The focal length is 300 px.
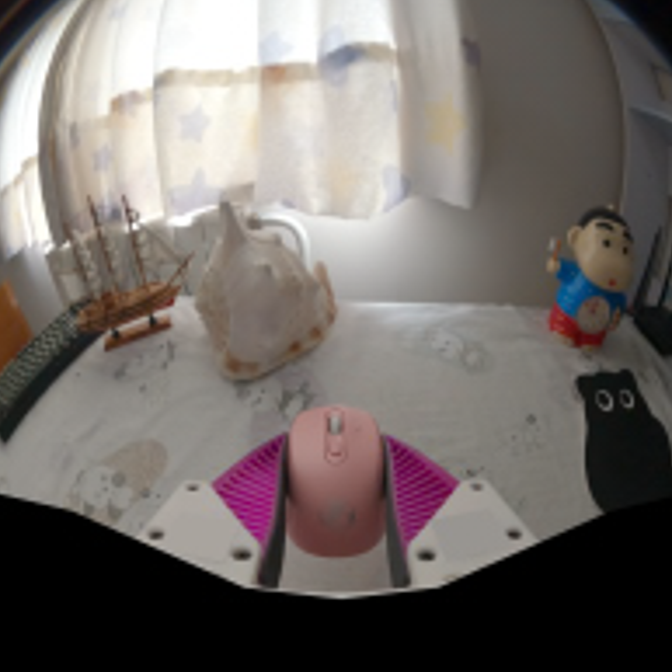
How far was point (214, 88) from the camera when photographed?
46.6 cm

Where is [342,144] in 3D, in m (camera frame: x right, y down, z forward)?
(0.011, -0.344, 0.471)

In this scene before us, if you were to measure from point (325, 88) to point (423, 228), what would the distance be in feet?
1.271

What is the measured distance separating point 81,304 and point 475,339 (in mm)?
639

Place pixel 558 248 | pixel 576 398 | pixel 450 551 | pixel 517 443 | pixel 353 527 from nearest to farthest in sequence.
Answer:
pixel 450 551 → pixel 353 527 → pixel 517 443 → pixel 576 398 → pixel 558 248

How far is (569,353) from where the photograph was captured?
0.381 m

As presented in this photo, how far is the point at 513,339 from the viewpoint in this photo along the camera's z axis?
421 mm

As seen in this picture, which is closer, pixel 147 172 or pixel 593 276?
pixel 593 276

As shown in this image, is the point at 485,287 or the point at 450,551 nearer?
the point at 450,551

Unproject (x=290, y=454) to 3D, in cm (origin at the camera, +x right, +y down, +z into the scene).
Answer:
(-2.0, 5.2, 12.5)

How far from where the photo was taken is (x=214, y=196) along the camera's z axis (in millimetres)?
636

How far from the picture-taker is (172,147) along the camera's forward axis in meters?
0.509

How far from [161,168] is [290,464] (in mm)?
700

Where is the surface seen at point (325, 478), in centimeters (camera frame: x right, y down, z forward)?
(-0.4, 5.7, 11.3)

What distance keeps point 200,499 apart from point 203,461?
9.14 inches

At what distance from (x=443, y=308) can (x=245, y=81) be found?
65.8cm

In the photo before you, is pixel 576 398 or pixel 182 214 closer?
pixel 576 398

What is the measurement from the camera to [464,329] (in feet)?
1.469

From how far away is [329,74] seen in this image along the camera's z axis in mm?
381

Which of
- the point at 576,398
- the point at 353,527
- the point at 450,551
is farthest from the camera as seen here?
the point at 576,398

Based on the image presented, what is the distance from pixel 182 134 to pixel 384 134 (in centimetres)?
44.3

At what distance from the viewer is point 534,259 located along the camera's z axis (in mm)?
645

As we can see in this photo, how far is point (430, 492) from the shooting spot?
9.6 cm
